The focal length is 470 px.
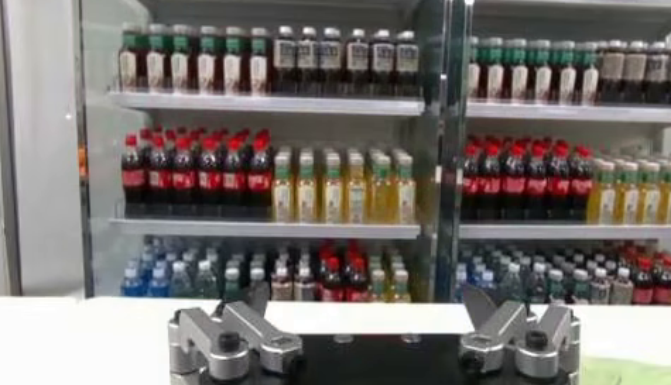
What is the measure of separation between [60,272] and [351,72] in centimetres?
154.5

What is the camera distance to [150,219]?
1333 millimetres

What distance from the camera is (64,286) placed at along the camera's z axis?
2.005m

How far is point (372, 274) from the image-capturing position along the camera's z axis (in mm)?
1403

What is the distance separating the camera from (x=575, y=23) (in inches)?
62.94

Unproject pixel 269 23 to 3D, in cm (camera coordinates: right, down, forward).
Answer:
(-23.0, -58.8, 160.3)

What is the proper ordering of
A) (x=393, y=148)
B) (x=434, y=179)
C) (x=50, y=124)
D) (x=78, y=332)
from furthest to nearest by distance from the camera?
(x=50, y=124) > (x=393, y=148) > (x=434, y=179) > (x=78, y=332)

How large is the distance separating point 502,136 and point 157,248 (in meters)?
1.243

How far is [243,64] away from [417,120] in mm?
544

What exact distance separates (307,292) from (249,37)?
756 mm

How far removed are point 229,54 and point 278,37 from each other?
0.487 feet

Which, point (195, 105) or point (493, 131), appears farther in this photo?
point (493, 131)

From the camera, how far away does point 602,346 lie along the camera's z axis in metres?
0.563

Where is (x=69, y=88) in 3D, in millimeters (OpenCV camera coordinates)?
(-1071, -421, 1865)

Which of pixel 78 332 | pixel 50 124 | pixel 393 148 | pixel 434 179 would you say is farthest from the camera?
pixel 50 124

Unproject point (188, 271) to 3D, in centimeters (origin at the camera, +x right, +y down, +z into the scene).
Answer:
(-43.0, 23.1, 137.5)

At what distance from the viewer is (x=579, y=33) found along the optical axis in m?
1.624

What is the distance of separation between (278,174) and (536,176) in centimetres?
76.7

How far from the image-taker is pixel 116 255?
1.463 meters

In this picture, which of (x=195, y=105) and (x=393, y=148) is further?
(x=393, y=148)

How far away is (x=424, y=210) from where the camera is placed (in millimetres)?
1333

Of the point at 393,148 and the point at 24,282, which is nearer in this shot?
the point at 393,148

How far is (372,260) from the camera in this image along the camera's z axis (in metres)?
1.504
